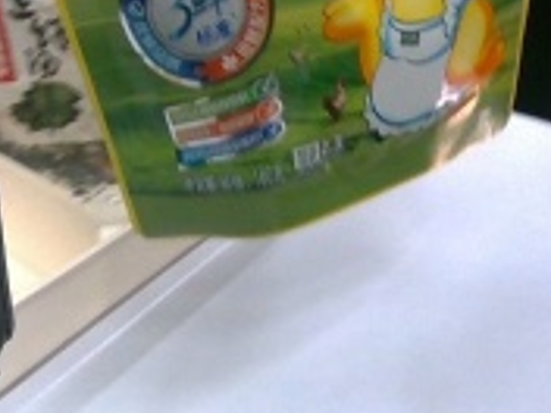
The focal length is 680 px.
Operator: Depth estimate for the pouch located at (273, 10), please. Reply in plain English.
Robot: Looks like 20.4 centimetres.
Operator: Depth estimate for point (511, 245), please. Reply in plain English.
Robot: Looks like 39.7 centimetres.
Operator: Depth estimate for point (57, 286), please. Reply in plain English.
Robot: Looks like 27.7 centimetres.
